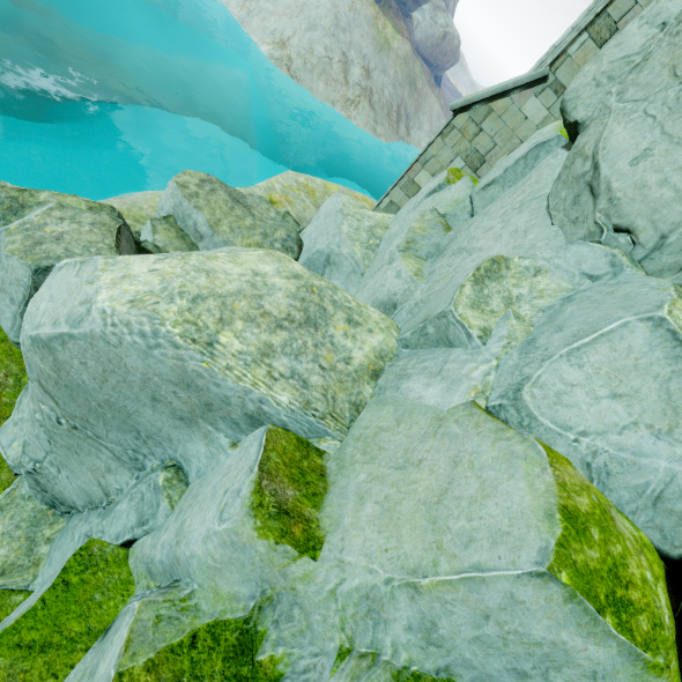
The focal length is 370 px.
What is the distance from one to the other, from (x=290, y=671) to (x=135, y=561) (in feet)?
5.63

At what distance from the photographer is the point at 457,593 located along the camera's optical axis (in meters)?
1.71

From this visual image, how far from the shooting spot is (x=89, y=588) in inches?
117

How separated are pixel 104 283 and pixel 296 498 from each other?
2117 millimetres

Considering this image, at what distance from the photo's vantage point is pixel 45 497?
5.12 meters

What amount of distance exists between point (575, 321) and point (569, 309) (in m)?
0.30

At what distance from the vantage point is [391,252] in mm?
6451

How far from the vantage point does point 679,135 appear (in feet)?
10.4

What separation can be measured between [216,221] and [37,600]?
7.46 meters

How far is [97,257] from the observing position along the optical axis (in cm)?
297

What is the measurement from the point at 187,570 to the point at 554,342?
118 inches

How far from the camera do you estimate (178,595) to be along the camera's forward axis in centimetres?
252

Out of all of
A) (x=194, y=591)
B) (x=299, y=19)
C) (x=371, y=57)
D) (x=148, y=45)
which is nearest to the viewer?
(x=194, y=591)

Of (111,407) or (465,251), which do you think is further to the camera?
(465,251)

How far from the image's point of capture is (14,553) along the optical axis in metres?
4.97

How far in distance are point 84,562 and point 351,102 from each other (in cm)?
3645

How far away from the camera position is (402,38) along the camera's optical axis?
35.4m

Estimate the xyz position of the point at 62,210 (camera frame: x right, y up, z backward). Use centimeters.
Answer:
(-485, 227, -647)

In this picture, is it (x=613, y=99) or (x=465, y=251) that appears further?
(x=465, y=251)

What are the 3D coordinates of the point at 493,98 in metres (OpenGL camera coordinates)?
(3.66, 5.83, -8.91)

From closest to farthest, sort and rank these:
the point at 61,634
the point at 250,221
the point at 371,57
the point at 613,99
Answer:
the point at 61,634
the point at 613,99
the point at 250,221
the point at 371,57

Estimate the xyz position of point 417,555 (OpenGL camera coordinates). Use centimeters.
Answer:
(39, -109, -187)

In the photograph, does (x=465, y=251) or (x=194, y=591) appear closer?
(x=194, y=591)
